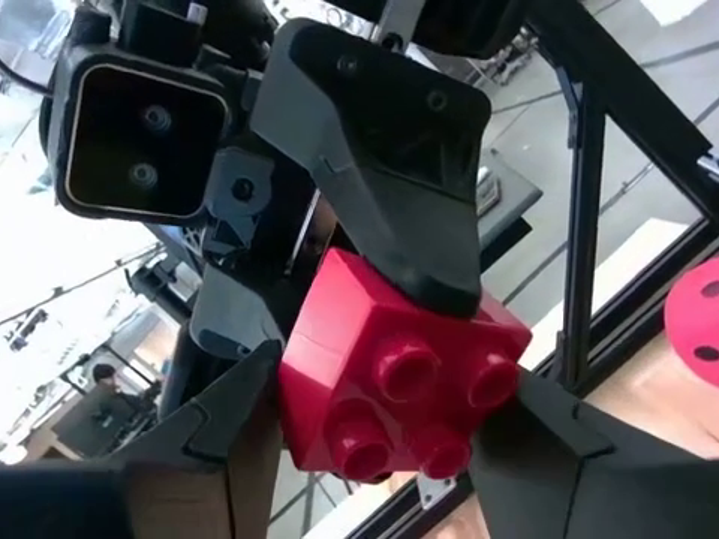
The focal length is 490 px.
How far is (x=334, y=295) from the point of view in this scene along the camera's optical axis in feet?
0.265

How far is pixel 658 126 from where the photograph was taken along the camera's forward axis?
48.1 cm

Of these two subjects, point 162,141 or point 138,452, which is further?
point 162,141

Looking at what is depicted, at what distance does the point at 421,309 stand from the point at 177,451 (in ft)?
0.133

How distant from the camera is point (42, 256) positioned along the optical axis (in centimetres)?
420.3

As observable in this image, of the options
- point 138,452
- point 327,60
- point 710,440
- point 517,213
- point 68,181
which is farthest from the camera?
point 517,213

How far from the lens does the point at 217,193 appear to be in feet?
0.500

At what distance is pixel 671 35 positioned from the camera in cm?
312.9

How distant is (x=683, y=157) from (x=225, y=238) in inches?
19.39

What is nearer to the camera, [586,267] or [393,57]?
[393,57]

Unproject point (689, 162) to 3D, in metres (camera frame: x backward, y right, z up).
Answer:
(-0.486, 0.317, 0.103)

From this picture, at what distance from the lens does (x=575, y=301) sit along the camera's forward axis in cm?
50.7

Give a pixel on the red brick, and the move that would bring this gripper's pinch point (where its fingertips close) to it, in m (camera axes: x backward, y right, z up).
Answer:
(292, 404), offset (0.025, -0.015, -0.004)

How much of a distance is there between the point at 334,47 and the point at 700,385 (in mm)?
460

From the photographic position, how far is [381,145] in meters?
0.114

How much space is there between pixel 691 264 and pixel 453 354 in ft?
1.871

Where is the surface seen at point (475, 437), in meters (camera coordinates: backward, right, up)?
(-0.089, 0.021, -0.031)

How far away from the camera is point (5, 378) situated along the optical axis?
407.3cm
